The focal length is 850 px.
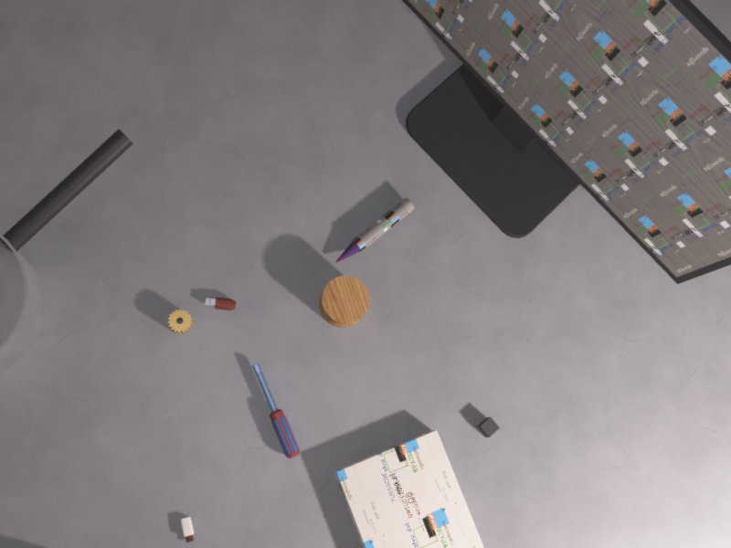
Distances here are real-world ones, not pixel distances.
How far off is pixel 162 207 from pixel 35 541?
403 millimetres

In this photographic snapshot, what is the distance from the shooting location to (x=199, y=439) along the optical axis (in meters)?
0.987

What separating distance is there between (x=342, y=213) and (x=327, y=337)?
0.157 m

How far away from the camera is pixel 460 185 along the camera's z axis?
42.86 inches

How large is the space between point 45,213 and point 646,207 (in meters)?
0.658

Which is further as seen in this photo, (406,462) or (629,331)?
(629,331)

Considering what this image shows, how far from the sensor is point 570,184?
3.642 ft

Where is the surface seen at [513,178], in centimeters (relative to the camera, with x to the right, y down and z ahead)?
(19.0, -12.3, 110.0)

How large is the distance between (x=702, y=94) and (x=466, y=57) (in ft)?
1.083

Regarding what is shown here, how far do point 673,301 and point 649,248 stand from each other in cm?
13.2

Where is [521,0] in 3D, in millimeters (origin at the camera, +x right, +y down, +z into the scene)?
(158, -277, 866)

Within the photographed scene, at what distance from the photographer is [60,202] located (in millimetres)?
913

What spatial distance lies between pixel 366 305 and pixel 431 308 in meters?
0.095

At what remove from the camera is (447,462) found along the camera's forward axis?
1.001 metres

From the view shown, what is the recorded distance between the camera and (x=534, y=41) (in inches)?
35.36

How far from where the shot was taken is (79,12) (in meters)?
1.067

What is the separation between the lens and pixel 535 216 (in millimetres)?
1094

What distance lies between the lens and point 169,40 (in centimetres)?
107.7

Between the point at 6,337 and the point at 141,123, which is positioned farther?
the point at 141,123

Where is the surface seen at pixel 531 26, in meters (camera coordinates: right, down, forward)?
(0.171, -0.256, 0.883)

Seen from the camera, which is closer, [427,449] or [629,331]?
[427,449]
